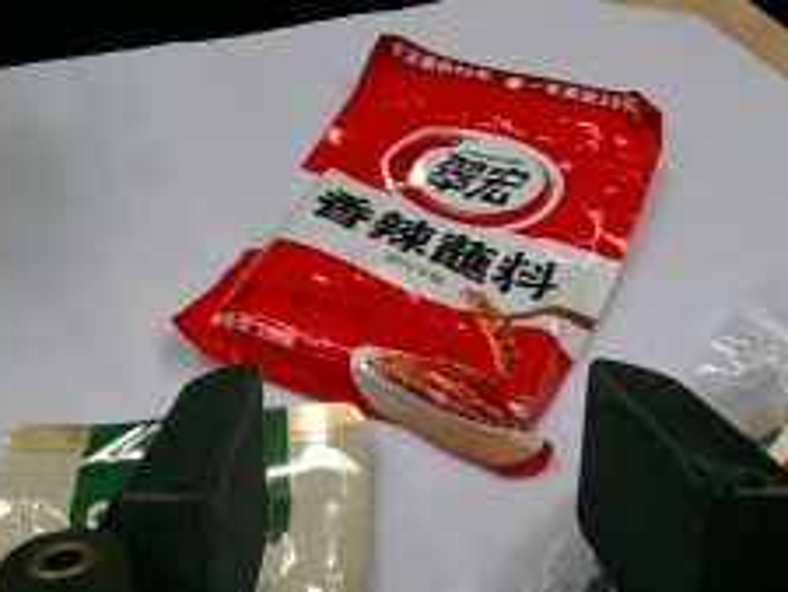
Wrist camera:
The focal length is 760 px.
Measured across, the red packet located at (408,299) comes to 15.0cm.
